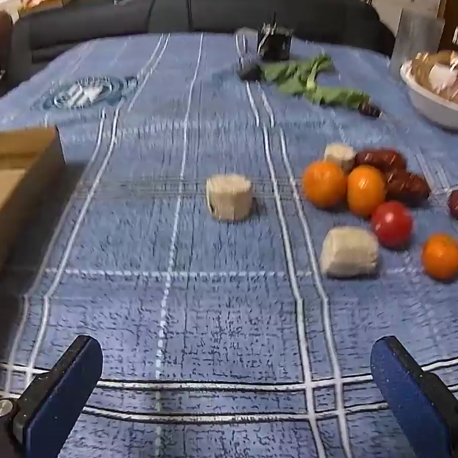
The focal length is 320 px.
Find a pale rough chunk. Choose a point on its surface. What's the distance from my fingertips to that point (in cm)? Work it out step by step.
Where the fingertips would meet: at (236, 328), depth ≈ 13.1 cm
Pale rough chunk: at (349, 249), depth ≈ 17.3 cm
Forward = object depth - fingertip depth = 17.3 - 13.1 = 4.2 cm
Right of the fingertips ≈ 6.4 cm
Down from the fingertips ≈ -3.2 cm
Total distance = sqrt(forward^2 + right^2 + down^2) = sqrt(4.2^2 + 6.4^2 + (-3.2)^2) = 8.3 cm
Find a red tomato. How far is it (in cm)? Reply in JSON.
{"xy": [392, 224], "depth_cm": 19.1}
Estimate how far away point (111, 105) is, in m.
0.387
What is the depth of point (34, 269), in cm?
18.1
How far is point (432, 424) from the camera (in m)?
0.060
